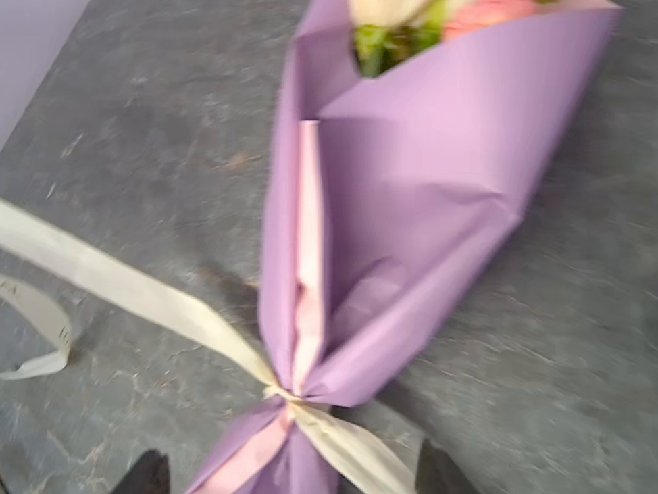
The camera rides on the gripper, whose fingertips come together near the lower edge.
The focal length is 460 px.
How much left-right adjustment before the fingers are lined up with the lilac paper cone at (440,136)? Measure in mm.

The left-right offset of the lilac paper cone at (440,136) with respect to the end effector is 78 millimetres right.

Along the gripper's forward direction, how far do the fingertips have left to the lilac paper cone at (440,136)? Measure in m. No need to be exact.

The forward offset of the lilac paper cone at (440,136) from the gripper's fingertips along the gripper's axis is 0.16 metres.

